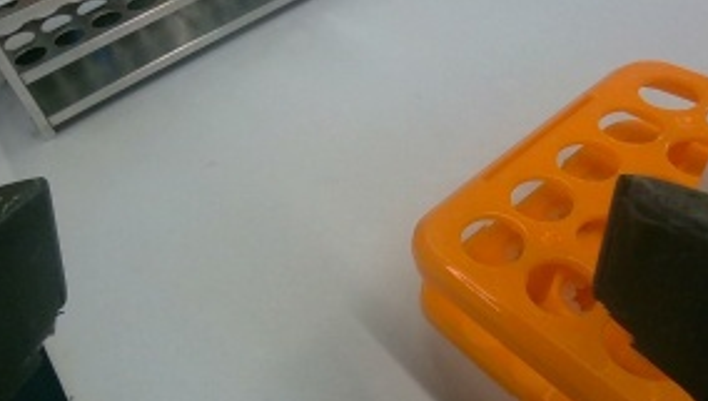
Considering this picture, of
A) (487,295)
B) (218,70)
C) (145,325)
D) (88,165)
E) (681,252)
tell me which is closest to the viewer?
(681,252)

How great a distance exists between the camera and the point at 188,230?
24.0 centimetres

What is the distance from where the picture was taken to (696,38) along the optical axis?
0.30 m

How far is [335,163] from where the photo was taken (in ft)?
0.85

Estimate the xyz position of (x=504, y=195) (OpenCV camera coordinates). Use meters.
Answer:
(0.045, -0.002, 0.173)

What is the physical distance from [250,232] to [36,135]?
0.16 m

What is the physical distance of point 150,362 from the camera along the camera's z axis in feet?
0.65

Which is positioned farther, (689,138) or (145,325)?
(145,325)

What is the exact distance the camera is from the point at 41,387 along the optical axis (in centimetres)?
19.1

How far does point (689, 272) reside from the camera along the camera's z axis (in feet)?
0.25

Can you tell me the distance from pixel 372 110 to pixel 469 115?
0.05 m

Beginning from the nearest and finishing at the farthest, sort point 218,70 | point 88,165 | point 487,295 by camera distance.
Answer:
point 487,295
point 88,165
point 218,70

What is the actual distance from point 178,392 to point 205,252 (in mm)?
62

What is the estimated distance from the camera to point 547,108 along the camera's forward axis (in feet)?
0.89

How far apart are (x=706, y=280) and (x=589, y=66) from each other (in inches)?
9.48

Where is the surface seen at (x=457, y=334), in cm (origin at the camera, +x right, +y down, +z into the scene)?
(3.1, 4.2, 17.4)

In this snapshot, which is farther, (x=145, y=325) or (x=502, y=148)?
(x=502, y=148)

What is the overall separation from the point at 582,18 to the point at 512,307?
0.23 m

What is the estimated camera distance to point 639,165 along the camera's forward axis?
176 mm

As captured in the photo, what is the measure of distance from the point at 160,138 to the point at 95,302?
4.05 inches

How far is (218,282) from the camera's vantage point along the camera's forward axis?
21.9cm

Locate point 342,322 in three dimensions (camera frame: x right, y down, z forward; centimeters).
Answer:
(-0.5, 4.5, 20.3)

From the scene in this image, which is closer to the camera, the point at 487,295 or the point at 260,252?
the point at 487,295
